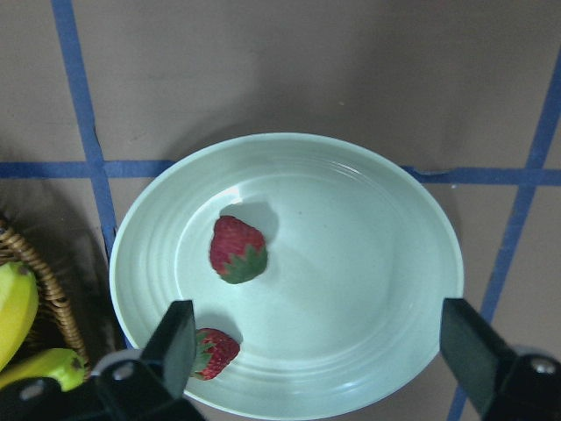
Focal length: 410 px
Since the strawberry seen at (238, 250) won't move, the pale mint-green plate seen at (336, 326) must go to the left in the image to meet it.
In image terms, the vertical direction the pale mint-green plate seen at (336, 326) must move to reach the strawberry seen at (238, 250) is up.
